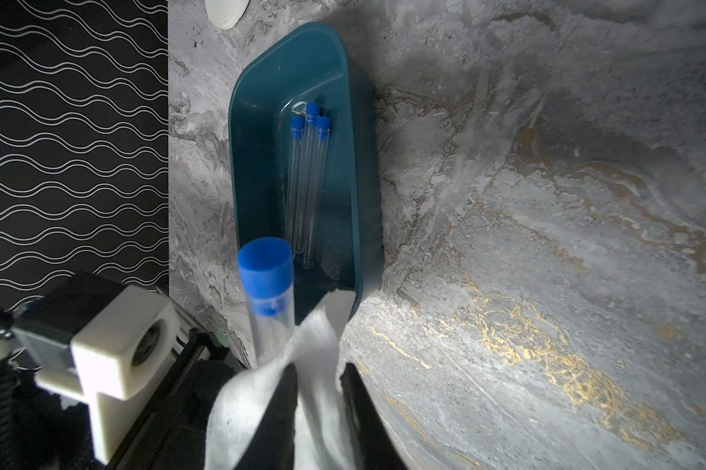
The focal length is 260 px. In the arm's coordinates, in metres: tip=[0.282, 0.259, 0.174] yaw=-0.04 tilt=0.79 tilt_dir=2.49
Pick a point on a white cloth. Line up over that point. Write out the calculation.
White cloth: at (314, 366)
Going straight down, the gripper lands at: (447, 288)
Gap right in the picture ≈ 0.004 m
Gap up in the picture ≈ 0.009 m, ignoring height (the point only appears below the landing spot because of the viewpoint)
Picture right, in the arm's axes = (cos(yaw), sin(yaw)) = (cos(-0.04), sin(-0.04)) = (0.999, -0.040)
Picture up, in the arm's axes = (-sin(yaw), cos(yaw)) = (0.040, 0.999)
Move = gap right × picture right + gap up × picture up = 0.004 × (0.999, -0.040) + 0.009 × (0.040, 0.999) = (0.004, 0.009) m
New position = tip + move = (0.282, 0.259) + (0.004, 0.009) = (0.286, 0.268) m
Length of the move = √(0.004² + 0.009²) = 0.010 m
Already lined up (within 0.02 m)? 0.010 < 0.02, so yes
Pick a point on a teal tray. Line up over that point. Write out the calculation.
Teal tray: at (294, 65)
Going straight down, the gripper lands at: (447, 288)
Gap right in the picture ≈ -0.136 m
Gap up in the picture ≈ 0.197 m
Picture right, in the arm's axes = (cos(yaw), sin(yaw)) = (cos(-0.04), sin(-0.04)) = (0.999, -0.040)
Picture up, in the arm's axes = (-sin(yaw), cos(yaw)) = (0.040, 0.999)
Move = gap right × picture right + gap up × picture up = -0.136 × (0.999, -0.040) + 0.197 × (0.040, 0.999) = (-0.128, 0.202) m
New position = tip + move = (0.282, 0.259) + (-0.128, 0.202) = (0.154, 0.461) m
Length of the move = √((-0.128)² + 0.202²) = 0.239 m
Already lined up (within 0.02 m)? 0.239 ≥ 0.02, so no
